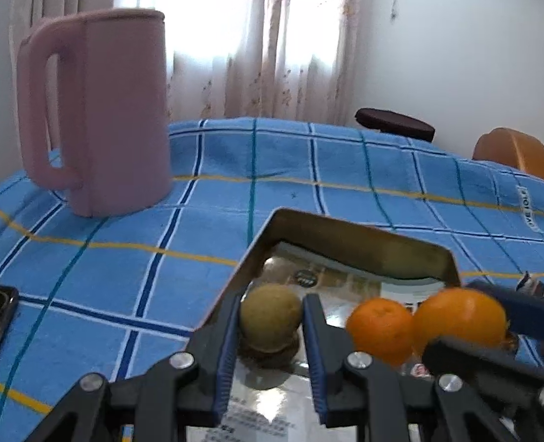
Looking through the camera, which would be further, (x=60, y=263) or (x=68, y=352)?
(x=60, y=263)

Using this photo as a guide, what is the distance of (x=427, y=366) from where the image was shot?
0.086 meters

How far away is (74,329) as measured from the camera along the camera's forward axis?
162mm

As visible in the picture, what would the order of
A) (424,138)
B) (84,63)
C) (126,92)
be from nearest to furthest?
(84,63) → (126,92) → (424,138)

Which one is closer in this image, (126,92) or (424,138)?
(126,92)

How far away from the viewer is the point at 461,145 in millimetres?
2091

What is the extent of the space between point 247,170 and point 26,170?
0.262 metres

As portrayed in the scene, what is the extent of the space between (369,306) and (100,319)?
17.5 centimetres

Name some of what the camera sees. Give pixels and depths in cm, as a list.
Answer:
- sheer curtain (230,2): 103.2 cm
- checked tablecloth (132,265): 22.3 cm
- metal tray (359,235): 22.9 cm
- pink jug (107,111): 24.2 cm
- brownish-green kiwi (270,317): 10.3 cm

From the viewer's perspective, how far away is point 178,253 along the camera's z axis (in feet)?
0.802

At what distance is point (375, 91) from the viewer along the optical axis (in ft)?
7.567

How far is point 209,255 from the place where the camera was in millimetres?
247

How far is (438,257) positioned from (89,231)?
12.37 inches

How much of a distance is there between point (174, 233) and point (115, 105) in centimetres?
13.7

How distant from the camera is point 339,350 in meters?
0.083

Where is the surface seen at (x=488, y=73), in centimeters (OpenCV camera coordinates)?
(172.2, -118.1, 172.7)

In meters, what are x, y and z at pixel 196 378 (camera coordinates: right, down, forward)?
(-0.021, 0.043, 0.074)

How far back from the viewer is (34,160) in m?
0.198
